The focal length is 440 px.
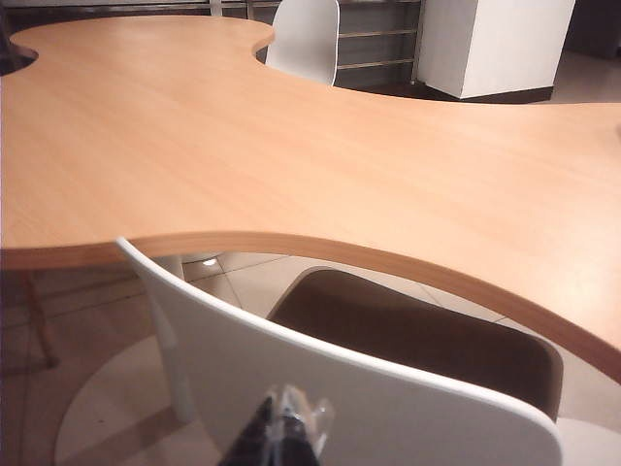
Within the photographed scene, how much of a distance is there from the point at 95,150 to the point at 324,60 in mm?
1631

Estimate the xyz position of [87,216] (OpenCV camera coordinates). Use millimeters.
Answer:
(-223, -17, 428)

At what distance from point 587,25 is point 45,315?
5875 mm

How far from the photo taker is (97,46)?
3.875ft

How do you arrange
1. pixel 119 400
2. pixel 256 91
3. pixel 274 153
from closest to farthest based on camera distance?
pixel 274 153, pixel 256 91, pixel 119 400

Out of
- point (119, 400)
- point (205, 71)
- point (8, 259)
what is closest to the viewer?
point (8, 259)

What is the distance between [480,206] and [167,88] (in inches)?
24.94

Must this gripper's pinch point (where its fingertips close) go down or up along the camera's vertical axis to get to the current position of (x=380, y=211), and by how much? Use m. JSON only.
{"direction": "up", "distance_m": 0.061}

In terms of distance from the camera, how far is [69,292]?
1.612 metres

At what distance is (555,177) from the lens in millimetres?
517

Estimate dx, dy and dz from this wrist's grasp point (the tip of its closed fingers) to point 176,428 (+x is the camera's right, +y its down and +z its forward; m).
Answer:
(-0.361, 0.467, 1.056)

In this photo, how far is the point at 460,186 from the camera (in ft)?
1.614

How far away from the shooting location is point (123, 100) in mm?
763

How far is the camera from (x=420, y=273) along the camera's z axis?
0.376 metres

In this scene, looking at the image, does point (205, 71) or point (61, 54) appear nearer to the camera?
point (205, 71)

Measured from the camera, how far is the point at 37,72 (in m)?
0.930

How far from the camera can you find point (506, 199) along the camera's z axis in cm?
46.8

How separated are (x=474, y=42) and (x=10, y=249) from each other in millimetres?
3229

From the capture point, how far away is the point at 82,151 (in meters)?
0.568

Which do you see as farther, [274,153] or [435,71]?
[435,71]

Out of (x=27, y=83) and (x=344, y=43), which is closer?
(x=27, y=83)

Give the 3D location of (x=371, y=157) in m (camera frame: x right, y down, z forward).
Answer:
(0.067, -0.098, 0.561)

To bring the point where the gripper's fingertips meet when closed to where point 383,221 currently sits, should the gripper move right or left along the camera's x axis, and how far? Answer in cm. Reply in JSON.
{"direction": "right", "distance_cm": 7.2}

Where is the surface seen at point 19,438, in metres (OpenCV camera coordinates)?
(-0.771, 0.527, 1.132)

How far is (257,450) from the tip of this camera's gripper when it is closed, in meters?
0.014

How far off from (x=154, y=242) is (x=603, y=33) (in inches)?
235.70

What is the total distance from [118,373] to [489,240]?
1.237 m
